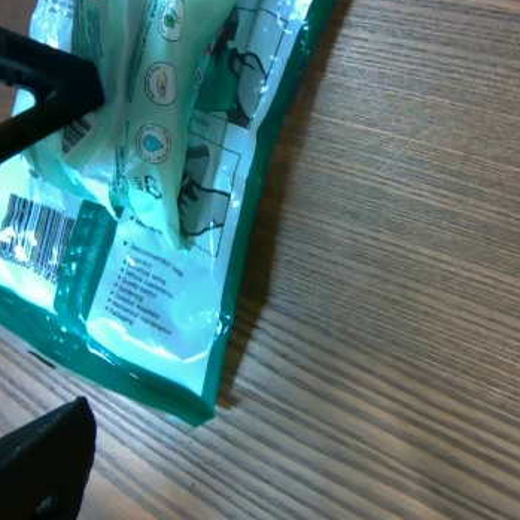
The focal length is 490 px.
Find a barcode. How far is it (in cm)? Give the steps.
Location: (36, 227)
Edge pixels: (24, 266), (43, 206)
Apparent span = sqrt((43 - 24)^2 + (266 - 206)^2) = 63 px
Actual span: about 2.9 cm
Distance from the camera = focal length * actual span / apparent span = 490 * 2.9 / 63 = 22.6 cm
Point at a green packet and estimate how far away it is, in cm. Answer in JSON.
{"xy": [115, 301], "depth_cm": 20.3}
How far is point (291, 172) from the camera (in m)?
0.181
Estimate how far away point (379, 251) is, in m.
0.171
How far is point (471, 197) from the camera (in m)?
0.158
